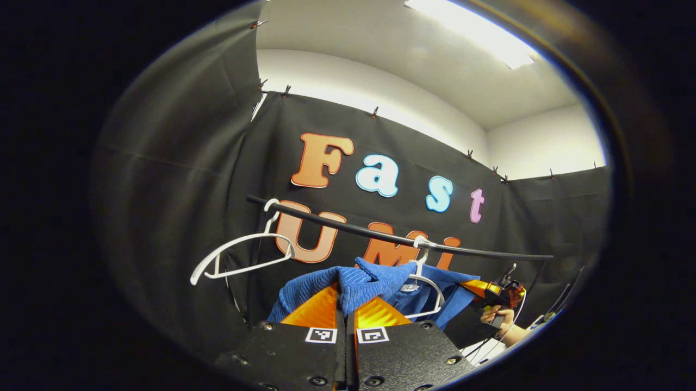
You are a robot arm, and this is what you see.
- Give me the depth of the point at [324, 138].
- Approx. 31.4 in
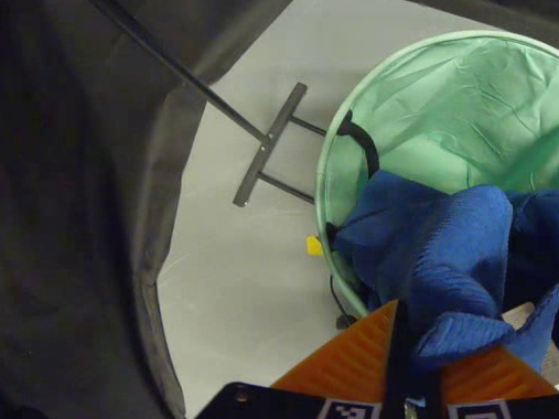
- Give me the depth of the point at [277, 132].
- Approx. 32.5 in
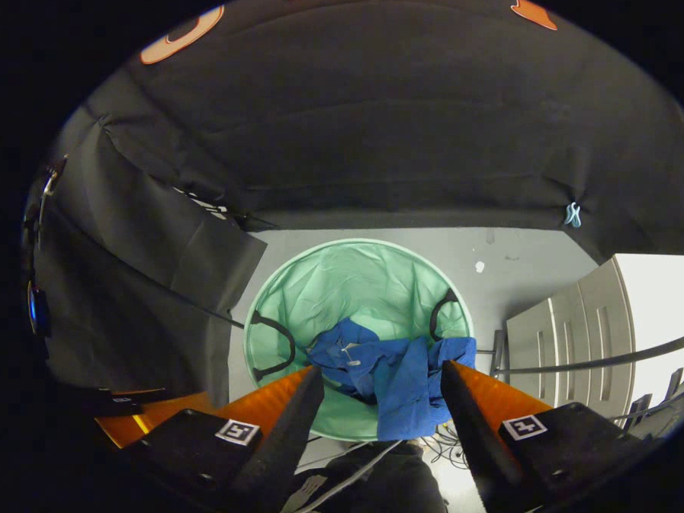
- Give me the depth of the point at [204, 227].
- Approx. 35.3 in
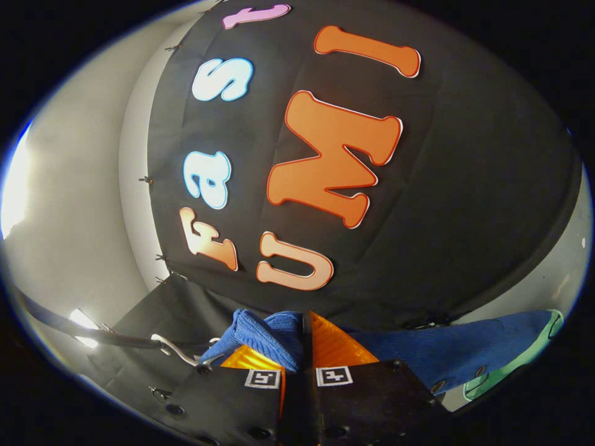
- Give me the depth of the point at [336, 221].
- Approx. 24.4 in
